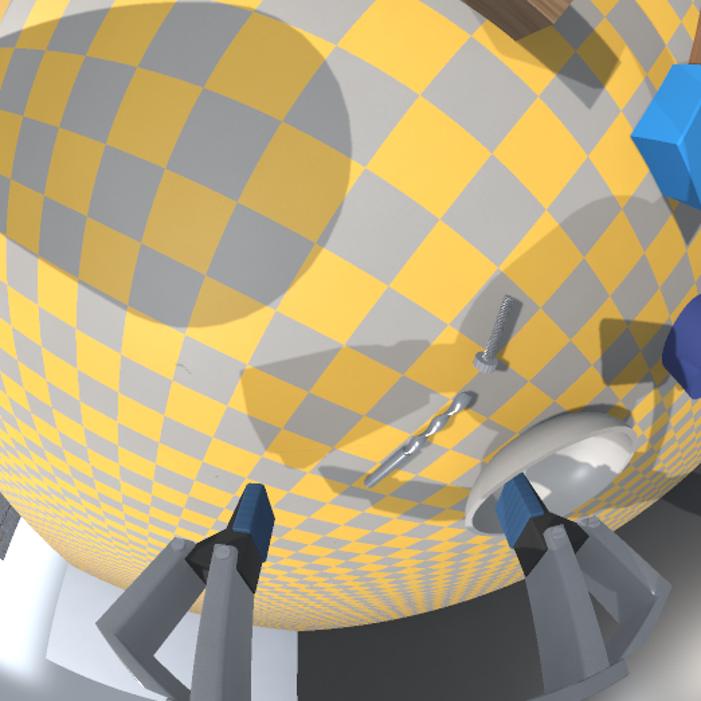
Which one is less deep in the scene, the bowl at (556, 473) or the cylinder at (698, 345)? Use a full sentence.
Looking at the bowl at (556, 473) and the cylinder at (698, 345), the camera sits closer to the cylinder.
Which is the more faraway one, the point at (610, 300) or the point at (152, 535)? Use a full sentence.
Seen from the camera, of the point at (610, 300) and the point at (152, 535) the further one is the point at (152, 535).
What's the camera's distance to the bolt at (486, 357)? Use a full sentence.
The bolt at (486, 357) has a depth from the camera of 3.3 in.
